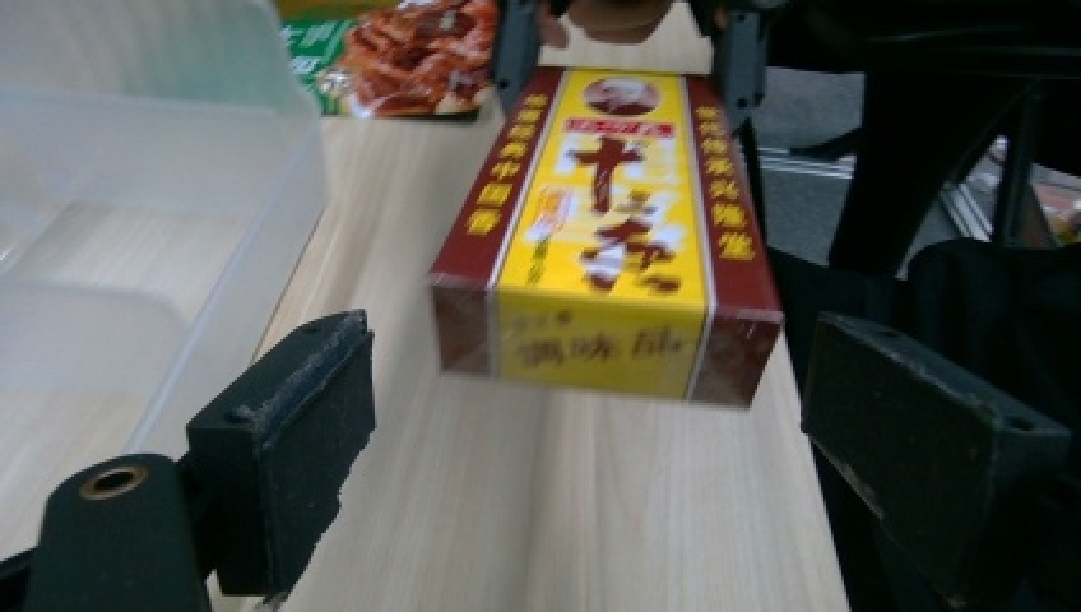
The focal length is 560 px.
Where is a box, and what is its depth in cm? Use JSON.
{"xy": [602, 281], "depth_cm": 10.6}
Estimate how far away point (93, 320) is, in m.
0.177
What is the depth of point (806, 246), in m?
1.244
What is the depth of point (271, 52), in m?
0.247
